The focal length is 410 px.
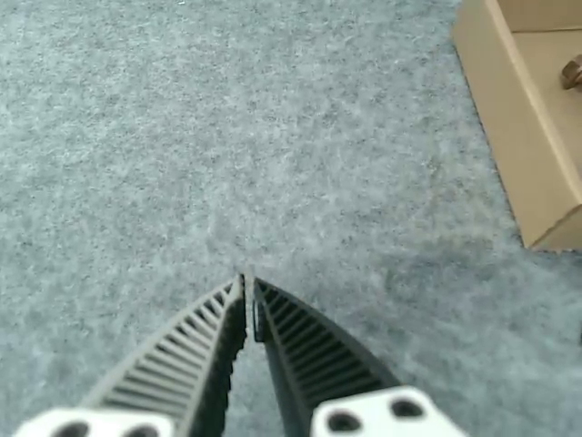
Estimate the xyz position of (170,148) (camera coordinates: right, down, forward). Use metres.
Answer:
(-0.055, -0.034, 0.188)

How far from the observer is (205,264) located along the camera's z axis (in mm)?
167

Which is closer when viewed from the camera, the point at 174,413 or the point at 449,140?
the point at 174,413

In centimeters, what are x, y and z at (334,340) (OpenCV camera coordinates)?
(1.0, 2.7, 9.6)

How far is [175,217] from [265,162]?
1.81 inches

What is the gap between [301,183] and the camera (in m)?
0.178

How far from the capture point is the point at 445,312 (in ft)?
0.518

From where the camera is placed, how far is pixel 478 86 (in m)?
0.202

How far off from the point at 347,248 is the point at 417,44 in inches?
4.87

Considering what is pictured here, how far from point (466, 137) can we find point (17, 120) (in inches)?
8.47

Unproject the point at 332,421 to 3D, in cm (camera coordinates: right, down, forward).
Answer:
(0.8, 3.5, 7.3)

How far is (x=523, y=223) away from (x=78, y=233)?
0.186 m

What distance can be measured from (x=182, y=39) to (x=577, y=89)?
206mm

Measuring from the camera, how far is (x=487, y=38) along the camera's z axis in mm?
195

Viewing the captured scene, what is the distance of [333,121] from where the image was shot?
189 mm

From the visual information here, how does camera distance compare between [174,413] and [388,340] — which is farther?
[388,340]

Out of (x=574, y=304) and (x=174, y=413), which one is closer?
(x=174, y=413)

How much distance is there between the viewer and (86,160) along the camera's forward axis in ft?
0.615

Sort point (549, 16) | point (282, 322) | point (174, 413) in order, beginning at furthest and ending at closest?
point (549, 16) > point (282, 322) > point (174, 413)

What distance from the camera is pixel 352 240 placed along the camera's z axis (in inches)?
6.59

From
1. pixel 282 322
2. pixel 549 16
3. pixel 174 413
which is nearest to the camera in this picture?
pixel 174 413

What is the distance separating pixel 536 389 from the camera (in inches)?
5.84

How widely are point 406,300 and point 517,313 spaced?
0.143 ft
